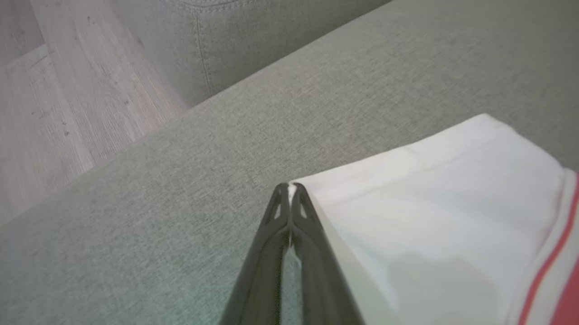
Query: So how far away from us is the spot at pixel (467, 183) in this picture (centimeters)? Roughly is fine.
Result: 12 cm
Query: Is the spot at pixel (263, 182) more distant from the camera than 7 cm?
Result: yes
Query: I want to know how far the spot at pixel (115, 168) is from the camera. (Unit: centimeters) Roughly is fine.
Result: 14 cm
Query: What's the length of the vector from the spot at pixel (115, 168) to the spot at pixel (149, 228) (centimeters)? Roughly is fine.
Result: 6 cm
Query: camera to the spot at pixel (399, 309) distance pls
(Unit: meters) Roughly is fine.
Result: 0.10 m
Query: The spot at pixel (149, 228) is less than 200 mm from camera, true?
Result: yes
